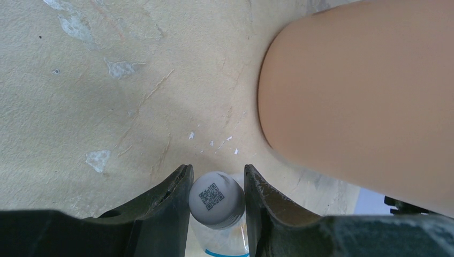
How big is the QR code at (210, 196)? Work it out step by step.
Physical size ≈ 1.1 cm
Edges: (203, 202), (219, 190)
Size in the image = sqrt((219 - 203)^2 + (202 - 190)^2) = 20 px
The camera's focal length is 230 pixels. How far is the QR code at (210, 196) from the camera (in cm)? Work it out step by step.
Depth = focal length * physical size / size in the image = 230 * 1.1 / 20 = 12.7 cm
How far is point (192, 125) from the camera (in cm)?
22.8
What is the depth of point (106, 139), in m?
0.173
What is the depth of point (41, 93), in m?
0.142
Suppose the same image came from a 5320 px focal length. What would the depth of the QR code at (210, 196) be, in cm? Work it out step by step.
Depth = focal length * physical size / size in the image = 5320 * 1.1 / 20 = 292.6 cm
